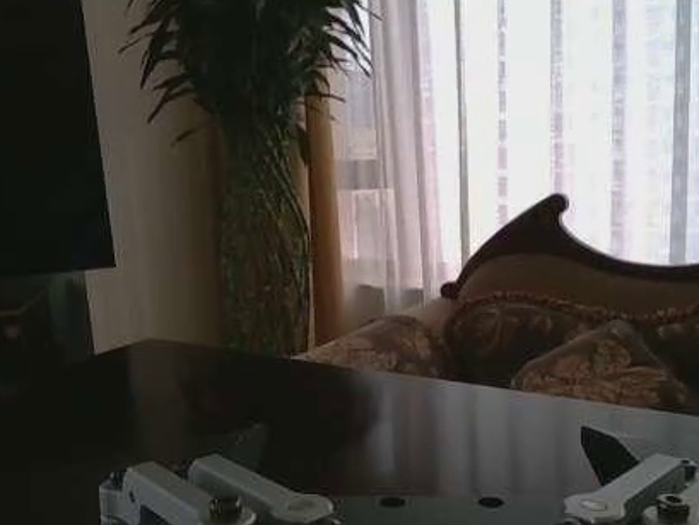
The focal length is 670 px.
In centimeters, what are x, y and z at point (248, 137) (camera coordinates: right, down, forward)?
(-30.7, -38.4, 210.1)

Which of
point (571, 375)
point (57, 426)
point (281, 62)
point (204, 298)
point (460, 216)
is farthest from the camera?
point (204, 298)

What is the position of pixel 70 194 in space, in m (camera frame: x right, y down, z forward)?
(-0.919, -0.225, 2.279)

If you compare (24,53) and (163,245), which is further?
(163,245)

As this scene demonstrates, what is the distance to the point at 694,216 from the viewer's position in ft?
6.810

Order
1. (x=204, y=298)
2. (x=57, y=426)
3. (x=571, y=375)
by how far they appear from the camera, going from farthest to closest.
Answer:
1. (x=204, y=298)
2. (x=571, y=375)
3. (x=57, y=426)

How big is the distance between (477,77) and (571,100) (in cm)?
35.8

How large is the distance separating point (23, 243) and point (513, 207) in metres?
1.673

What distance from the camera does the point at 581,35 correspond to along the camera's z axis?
86.18 inches

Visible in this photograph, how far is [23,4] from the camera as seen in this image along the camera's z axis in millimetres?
2172

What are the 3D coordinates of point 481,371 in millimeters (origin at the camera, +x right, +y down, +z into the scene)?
(317, 263, 1579)

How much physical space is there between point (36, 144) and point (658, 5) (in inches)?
79.84

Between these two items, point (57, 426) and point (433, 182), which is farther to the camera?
point (433, 182)

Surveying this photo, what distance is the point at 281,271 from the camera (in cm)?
225.0

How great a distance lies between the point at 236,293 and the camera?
86.15 inches

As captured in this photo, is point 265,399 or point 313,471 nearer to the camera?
point 313,471

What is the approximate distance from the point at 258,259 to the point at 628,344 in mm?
1255

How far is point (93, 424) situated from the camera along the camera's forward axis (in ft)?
1.946

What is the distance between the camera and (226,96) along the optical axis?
2072mm

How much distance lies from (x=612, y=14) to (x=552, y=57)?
22.7 centimetres

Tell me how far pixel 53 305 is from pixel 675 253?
221.8 centimetres

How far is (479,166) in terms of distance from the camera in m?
2.460

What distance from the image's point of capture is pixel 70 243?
229.9 cm
